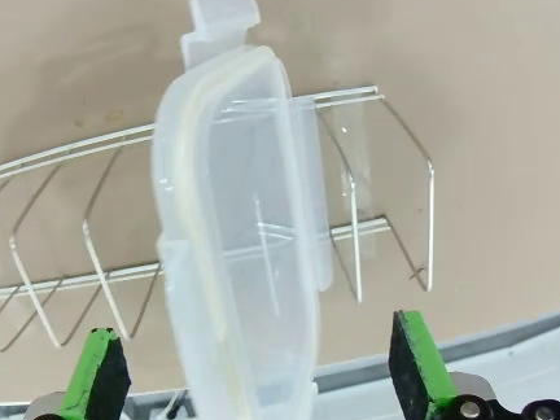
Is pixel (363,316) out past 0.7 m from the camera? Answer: no
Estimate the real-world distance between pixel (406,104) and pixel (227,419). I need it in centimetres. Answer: approx. 20.6 cm
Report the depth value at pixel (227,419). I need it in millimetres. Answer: approx. 127 mm
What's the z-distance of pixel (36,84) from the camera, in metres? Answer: approx. 0.252 m
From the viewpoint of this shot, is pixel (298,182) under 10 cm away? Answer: no
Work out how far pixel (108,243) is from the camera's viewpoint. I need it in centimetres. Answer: approx. 29.5 cm
